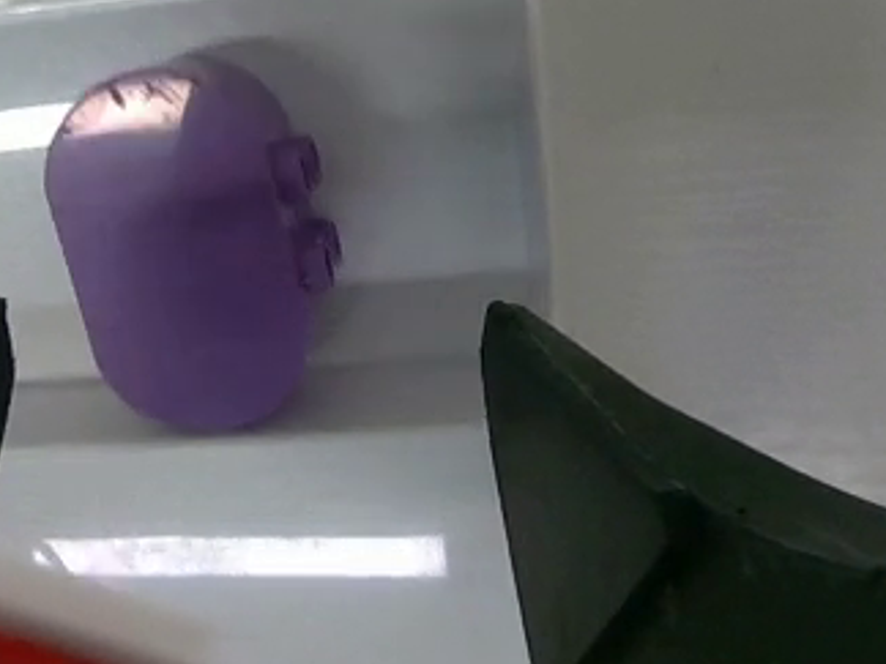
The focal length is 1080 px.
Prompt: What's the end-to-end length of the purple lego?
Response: 0.061 m

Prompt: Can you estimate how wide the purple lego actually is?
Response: 0.042 m

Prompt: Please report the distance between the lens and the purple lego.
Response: 0.177 m

